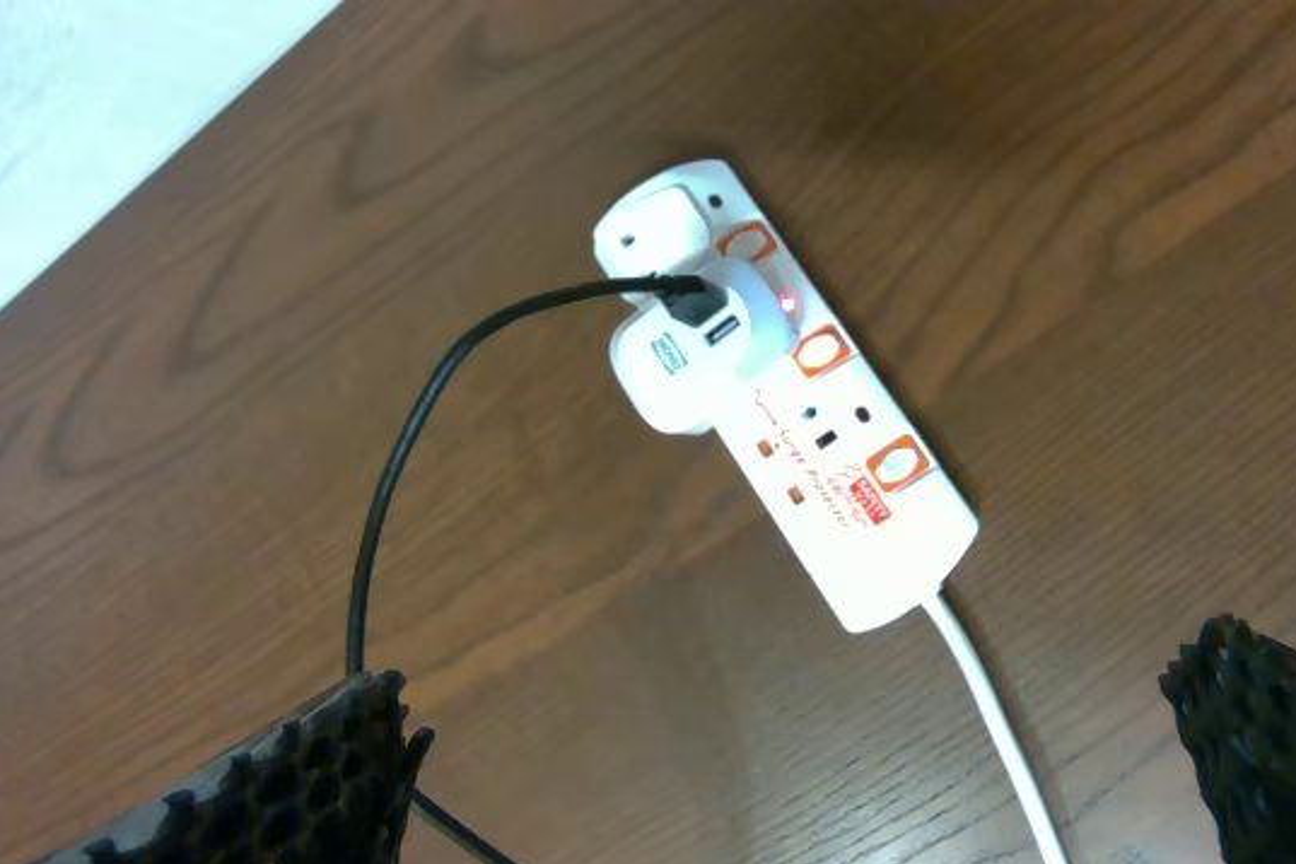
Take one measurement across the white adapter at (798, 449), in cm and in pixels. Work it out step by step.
Real size ~ 20.4 cm
Opposite edges: (620, 199), (909, 606)
Size in pixels = sqrt((909 - 620)**2 + (606 - 199)**2) = 499 px
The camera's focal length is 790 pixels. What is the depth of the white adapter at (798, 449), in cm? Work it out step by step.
Distance = focal length * real size / size in pixels = 790 * 20.4 / 499 = 32.3 cm
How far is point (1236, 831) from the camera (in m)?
0.084
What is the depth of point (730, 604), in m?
0.337
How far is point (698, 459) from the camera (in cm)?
34.5
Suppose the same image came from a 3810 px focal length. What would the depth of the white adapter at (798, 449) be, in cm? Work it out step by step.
Distance = focal length * real size / size in pixels = 3810 * 20.4 / 499 = 155.8 cm
